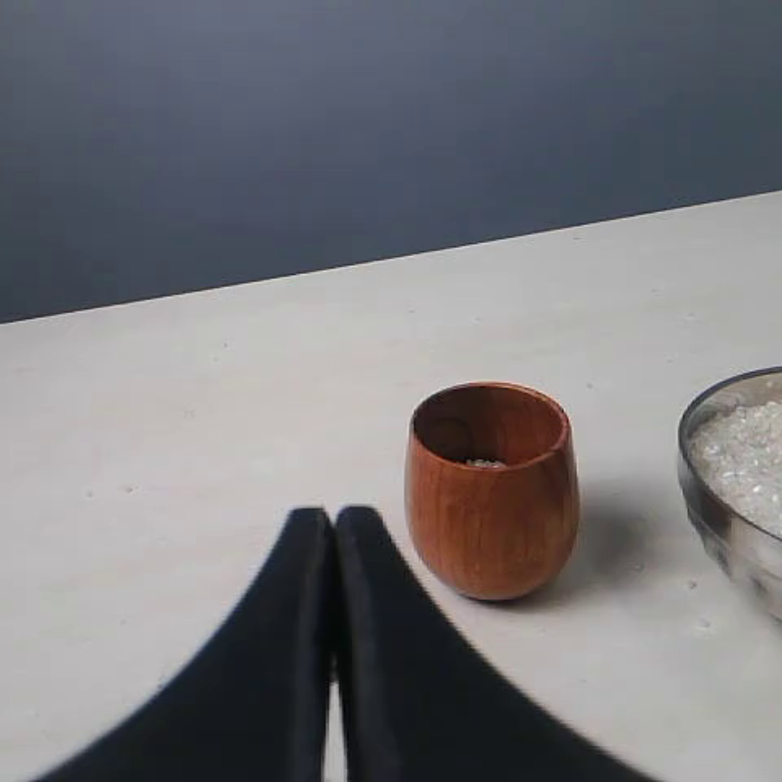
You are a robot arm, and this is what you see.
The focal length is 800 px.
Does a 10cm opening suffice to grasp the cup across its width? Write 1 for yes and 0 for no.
1

